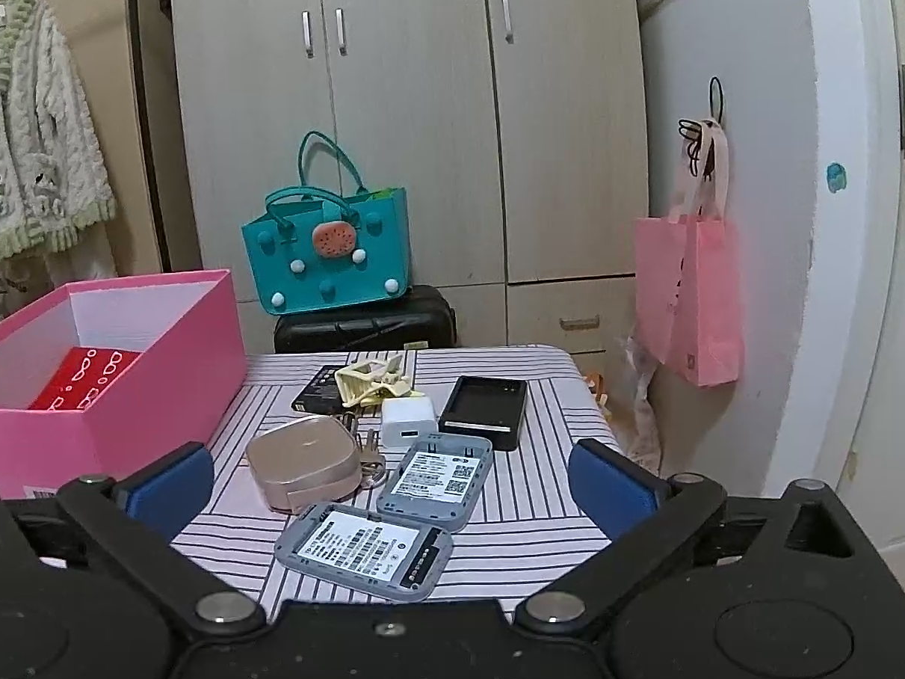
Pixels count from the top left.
Input: At which pixel can you see the round beige case, and how far away, in cm? Answer in JSON.
Output: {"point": [304, 465], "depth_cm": 35.6}
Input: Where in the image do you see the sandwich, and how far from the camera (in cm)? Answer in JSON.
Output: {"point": null, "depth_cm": null}
Input: Find the yellow clip. Give the pixel, then the depth in cm. Answer in JSON.
Output: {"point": [371, 379], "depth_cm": 45.9}
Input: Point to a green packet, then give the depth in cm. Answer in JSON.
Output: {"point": null, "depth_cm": null}
Input: Depth to the black cradle, please. Use cm. Answer in JSON.
Output: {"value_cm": 43.8}
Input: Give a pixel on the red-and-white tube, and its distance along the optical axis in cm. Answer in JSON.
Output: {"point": null, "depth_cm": null}
